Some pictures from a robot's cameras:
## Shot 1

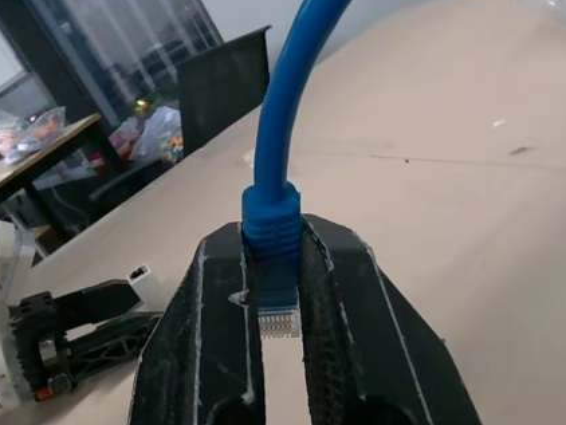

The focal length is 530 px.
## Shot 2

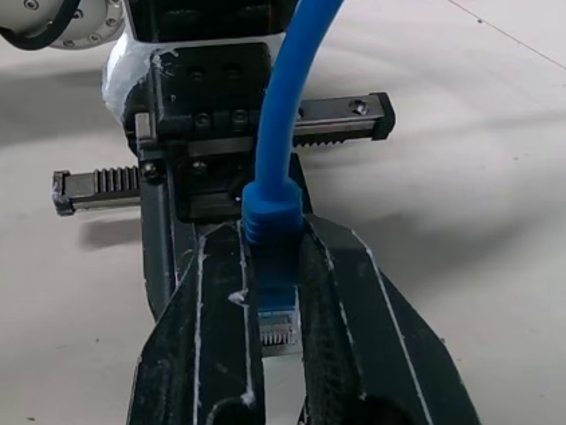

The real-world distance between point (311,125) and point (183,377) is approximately 107 mm.
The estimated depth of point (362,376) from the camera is 62 mm.
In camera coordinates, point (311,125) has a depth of 156 mm.
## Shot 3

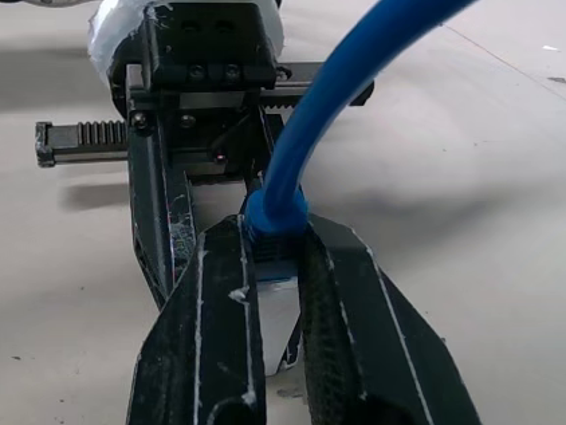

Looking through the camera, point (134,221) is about 128 mm away.
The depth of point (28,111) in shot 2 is 231 mm.
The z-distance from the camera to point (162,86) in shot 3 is 133 mm.
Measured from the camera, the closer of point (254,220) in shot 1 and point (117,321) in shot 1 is point (254,220) in shot 1.
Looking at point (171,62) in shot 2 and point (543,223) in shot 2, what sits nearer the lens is point (171,62) in shot 2.
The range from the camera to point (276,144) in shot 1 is 77 mm.
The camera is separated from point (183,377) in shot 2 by 61 mm.
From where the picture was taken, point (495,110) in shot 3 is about 254 mm away.
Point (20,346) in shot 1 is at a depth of 302 mm.
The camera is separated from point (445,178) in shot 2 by 210 mm.
